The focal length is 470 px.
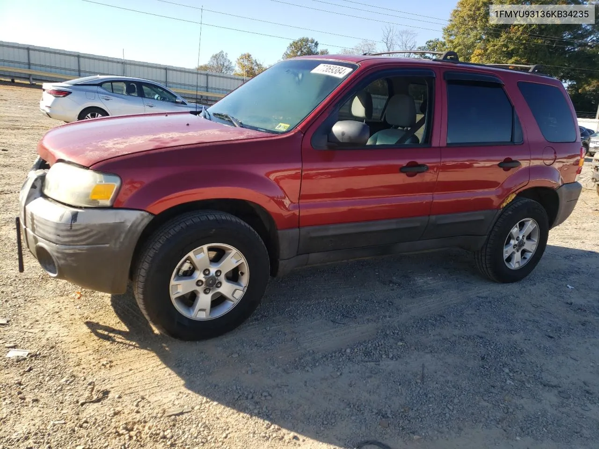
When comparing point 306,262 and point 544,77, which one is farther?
point 544,77

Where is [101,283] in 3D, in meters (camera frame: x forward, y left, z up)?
(2.86, 1.20, -0.36)

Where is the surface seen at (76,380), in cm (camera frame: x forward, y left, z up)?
(271, 128, -90)

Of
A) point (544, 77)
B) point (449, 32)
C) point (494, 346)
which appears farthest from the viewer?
point (449, 32)

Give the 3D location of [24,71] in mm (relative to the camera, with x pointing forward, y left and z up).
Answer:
(28062, 16418, 9137)

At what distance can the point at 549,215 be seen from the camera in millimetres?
5031

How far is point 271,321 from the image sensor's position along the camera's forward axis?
11.8ft

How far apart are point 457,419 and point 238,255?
1.67m

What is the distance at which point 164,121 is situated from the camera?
370 cm

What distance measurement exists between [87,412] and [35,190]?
1.43 m

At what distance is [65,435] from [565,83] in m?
45.1

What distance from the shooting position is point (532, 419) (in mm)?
2773

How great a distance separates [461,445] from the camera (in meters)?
2.51

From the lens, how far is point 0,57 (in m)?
28.3

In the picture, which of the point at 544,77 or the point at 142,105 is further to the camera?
the point at 142,105

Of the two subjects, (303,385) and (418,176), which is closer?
(303,385)

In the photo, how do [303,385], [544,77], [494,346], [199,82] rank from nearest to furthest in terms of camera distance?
[303,385]
[494,346]
[544,77]
[199,82]

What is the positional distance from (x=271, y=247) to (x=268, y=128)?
876 millimetres

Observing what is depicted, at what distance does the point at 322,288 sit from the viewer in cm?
425

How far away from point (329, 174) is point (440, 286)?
1.89 m

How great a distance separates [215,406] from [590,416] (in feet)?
7.41

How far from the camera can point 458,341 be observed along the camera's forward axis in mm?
3557

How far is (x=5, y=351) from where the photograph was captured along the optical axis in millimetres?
2895
